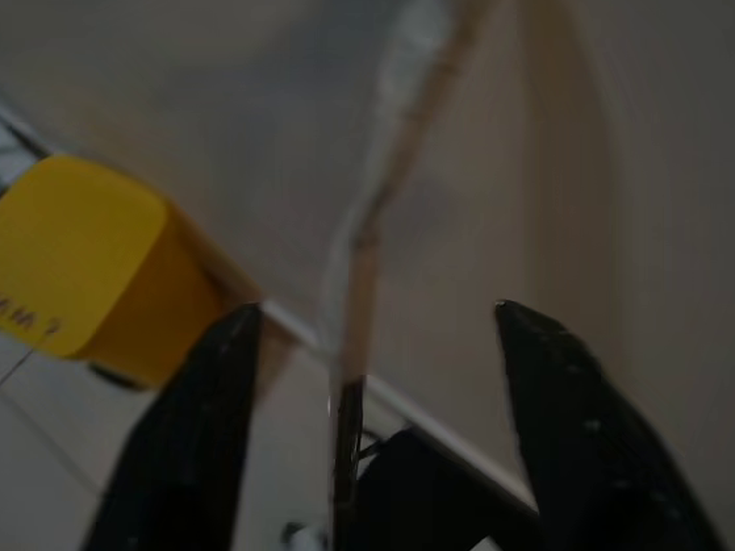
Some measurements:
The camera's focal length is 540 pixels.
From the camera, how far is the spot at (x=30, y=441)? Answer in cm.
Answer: Depth: 95.9 cm.
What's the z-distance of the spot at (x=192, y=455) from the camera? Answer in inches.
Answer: 2.8 in or so.
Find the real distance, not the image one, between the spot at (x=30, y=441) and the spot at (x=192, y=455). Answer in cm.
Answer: They're about 110.1 cm apart.
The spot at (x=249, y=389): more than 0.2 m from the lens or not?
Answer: No.
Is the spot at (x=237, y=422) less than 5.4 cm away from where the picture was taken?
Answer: No.
